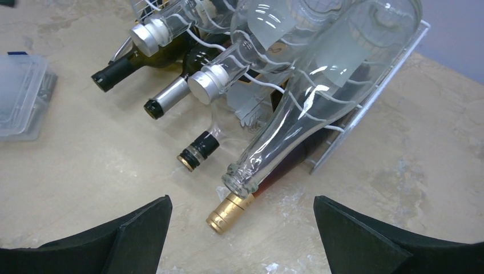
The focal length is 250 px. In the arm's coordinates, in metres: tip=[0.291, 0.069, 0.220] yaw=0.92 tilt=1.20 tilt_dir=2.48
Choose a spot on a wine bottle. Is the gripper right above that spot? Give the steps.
Wine bottle: at (106, 78)
Where the gripper would land: (235, 236)
Error right in the image ≈ -0.195 m
Error up in the image ≈ 0.211 m
Image right, in the arm's axes = (cos(yaw), sin(yaw)) = (cos(0.92), sin(0.92)) = (0.606, 0.796)
Image up, in the arm's axes = (-sin(yaw), cos(yaw)) = (-0.796, 0.606)
Move = error right × image right + error up × image up = -0.195 × (0.606, 0.796) + 0.211 × (-0.796, 0.606) = (-0.286, -0.027) m
Goal = tip + move = (0.291, 0.069) + (-0.286, -0.027) = (0.005, 0.042) m
Distance to move = √((-0.286)² + (-0.027)²) = 0.287 m
Lined up (within 0.02 m)? 0.287 ≥ 0.02, so no
